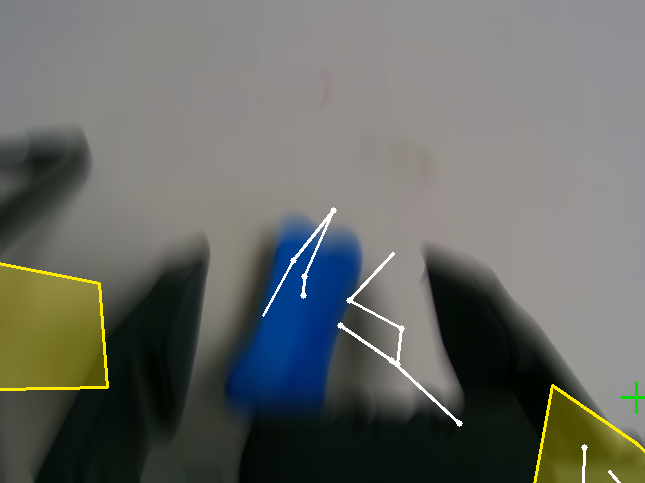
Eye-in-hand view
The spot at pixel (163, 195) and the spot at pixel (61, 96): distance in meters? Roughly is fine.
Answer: They're about 0.07 metres apart.
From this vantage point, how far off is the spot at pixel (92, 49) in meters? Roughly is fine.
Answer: Close to 0.19 metres.
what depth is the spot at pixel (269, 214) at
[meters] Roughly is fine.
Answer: I'd say 0.18 metres.
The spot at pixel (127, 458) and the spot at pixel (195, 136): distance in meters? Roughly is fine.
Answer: That's roughly 0.14 metres.
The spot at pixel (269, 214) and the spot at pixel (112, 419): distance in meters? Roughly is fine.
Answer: About 0.12 metres apart.
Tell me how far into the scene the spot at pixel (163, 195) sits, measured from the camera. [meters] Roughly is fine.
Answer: I'd estimate 0.18 metres.
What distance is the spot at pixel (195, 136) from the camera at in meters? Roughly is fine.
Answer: It's roughly 0.19 metres from the lens.
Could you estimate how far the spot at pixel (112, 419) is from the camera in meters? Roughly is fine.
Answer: I'd say 0.07 metres.
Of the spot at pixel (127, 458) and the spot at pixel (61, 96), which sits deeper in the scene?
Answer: The spot at pixel (61, 96) is more distant.
